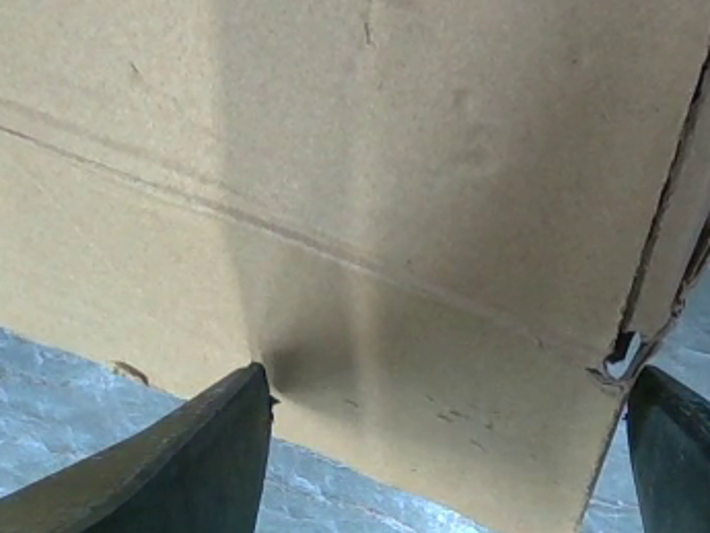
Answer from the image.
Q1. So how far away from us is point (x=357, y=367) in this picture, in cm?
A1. In this image, the depth of point (x=357, y=367) is roughly 14.1 centimetres.

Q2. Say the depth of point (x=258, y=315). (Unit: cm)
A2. Point (x=258, y=315) sits 14.6 centimetres from the camera.

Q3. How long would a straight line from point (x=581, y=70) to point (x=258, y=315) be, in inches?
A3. The direct distance between point (x=581, y=70) and point (x=258, y=315) works out to 2.9 inches.

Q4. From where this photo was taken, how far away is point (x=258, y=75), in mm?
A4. Point (x=258, y=75) lies at roughly 122 millimetres from the camera.

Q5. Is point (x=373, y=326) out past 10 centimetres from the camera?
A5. Yes.

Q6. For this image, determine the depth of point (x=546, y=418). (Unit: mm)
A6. Point (x=546, y=418) is at a depth of 127 millimetres.

